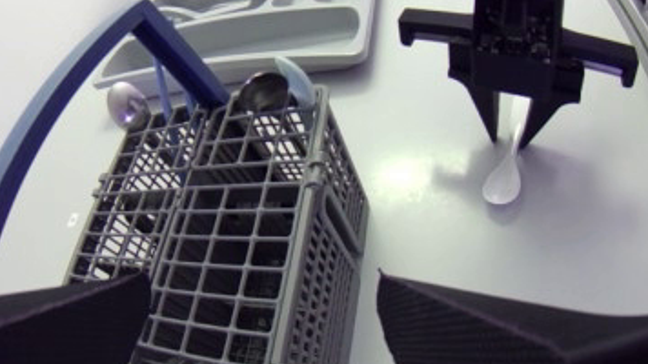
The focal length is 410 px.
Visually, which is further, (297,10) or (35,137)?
(297,10)

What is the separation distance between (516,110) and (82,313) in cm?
34.0

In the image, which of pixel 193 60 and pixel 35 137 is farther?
pixel 193 60

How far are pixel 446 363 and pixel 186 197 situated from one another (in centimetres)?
16.8

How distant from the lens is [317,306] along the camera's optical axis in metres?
0.202

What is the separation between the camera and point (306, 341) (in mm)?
186

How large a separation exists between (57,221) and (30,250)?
0.058 metres

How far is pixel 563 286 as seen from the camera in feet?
0.768

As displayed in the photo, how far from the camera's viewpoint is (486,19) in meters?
0.194

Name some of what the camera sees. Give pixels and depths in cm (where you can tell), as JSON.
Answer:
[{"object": "basket", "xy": [232, 301], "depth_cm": 16.8}, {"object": "organizer", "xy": [253, 8]}]

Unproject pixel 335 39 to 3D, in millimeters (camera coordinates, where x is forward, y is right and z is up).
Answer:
(440, 16, 158)

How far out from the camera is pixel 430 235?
0.286 metres

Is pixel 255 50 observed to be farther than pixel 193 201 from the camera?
Yes

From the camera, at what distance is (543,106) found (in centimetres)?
24.2

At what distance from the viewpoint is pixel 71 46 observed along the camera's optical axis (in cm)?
69.2

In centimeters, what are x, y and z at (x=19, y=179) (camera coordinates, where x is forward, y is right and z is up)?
(11.1, -10.2, 0.1)

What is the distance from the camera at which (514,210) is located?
27.5 cm

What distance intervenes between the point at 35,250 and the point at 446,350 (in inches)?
20.15
